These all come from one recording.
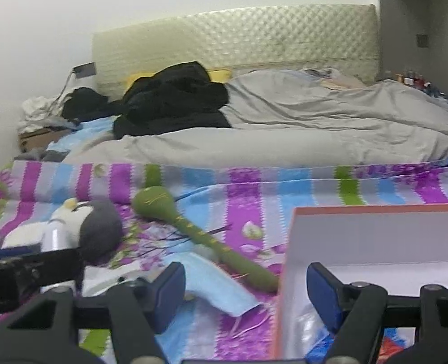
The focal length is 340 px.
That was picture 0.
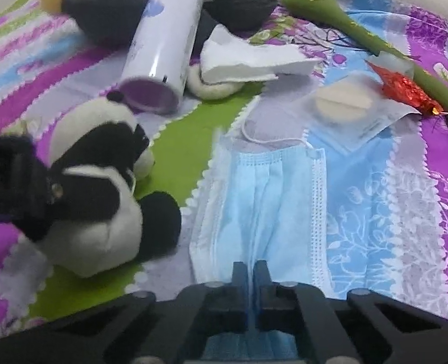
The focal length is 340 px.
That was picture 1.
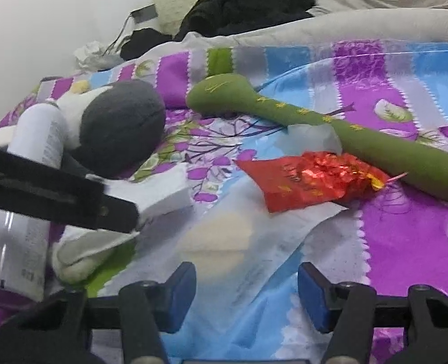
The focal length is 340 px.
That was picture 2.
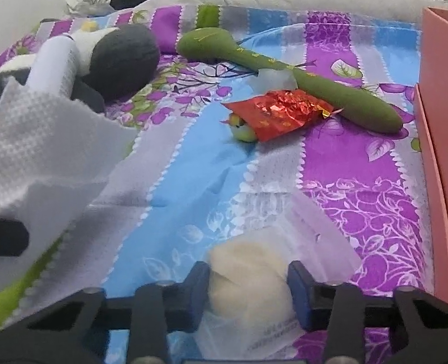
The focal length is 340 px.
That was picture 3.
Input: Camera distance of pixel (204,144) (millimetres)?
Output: 306
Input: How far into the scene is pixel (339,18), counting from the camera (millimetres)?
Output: 525
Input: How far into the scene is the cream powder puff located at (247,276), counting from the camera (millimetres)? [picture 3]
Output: 144
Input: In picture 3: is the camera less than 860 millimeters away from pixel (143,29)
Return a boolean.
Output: True
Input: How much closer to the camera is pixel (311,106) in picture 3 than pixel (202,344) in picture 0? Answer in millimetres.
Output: 109
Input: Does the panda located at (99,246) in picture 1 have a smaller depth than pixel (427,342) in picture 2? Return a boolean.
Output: False
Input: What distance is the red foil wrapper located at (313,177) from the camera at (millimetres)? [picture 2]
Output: 223
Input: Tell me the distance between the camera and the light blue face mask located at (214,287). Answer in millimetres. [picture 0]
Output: 488
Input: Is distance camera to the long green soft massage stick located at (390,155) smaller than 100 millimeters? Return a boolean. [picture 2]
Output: False
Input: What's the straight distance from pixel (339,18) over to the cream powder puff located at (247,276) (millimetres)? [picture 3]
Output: 546
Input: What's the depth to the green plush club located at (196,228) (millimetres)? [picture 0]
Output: 651
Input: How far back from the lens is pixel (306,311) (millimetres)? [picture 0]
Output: 437
